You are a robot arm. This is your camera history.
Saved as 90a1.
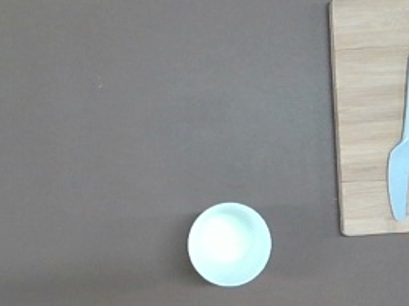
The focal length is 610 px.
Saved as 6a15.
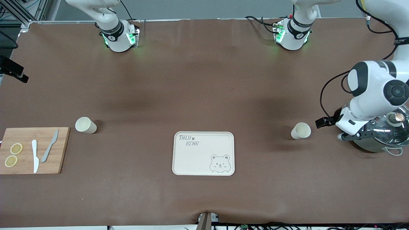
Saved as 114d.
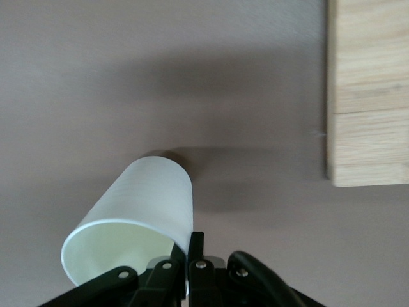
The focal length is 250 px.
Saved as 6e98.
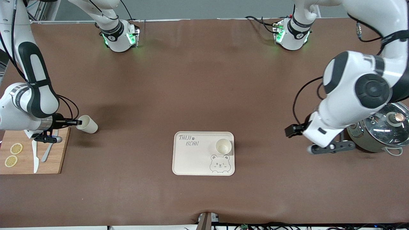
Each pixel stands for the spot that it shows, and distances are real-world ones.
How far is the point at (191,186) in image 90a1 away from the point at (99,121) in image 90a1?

~11.7 centimetres

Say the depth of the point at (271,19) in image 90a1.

~63.9 centimetres

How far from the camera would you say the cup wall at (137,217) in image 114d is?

~12.4 centimetres

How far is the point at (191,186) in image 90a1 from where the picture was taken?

~63.4 centimetres

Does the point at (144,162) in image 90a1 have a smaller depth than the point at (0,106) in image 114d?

no

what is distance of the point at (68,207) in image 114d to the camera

~24.9 centimetres

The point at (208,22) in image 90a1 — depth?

~64.1 centimetres

